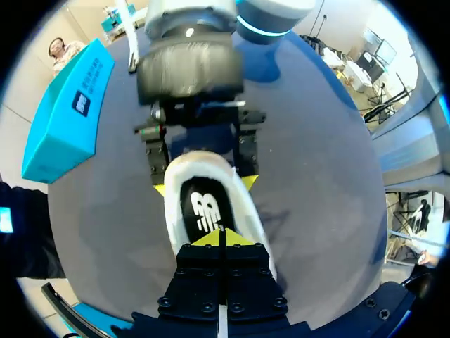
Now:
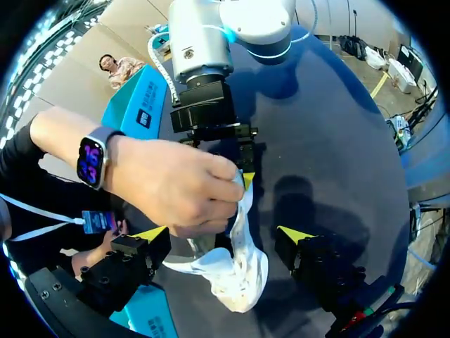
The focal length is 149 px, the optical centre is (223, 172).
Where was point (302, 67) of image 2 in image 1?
[282, 56]
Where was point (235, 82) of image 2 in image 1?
hidden
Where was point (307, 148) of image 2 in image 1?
[299, 142]
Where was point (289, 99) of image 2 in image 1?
[272, 85]
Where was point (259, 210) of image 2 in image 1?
hidden
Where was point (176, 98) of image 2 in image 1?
[139, 59]
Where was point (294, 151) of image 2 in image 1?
[286, 144]
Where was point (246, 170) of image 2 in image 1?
[246, 171]
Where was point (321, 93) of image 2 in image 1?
[305, 84]
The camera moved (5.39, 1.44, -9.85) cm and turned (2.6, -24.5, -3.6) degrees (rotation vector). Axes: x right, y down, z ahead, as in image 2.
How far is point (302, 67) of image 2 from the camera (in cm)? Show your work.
In image 1: (282, 56)
Lens distortion: too large to triangulate
Depth ≈ 29.4 cm
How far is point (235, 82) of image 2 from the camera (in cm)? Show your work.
In image 1: hidden, so can't triangulate
Depth ≈ 36.9 cm
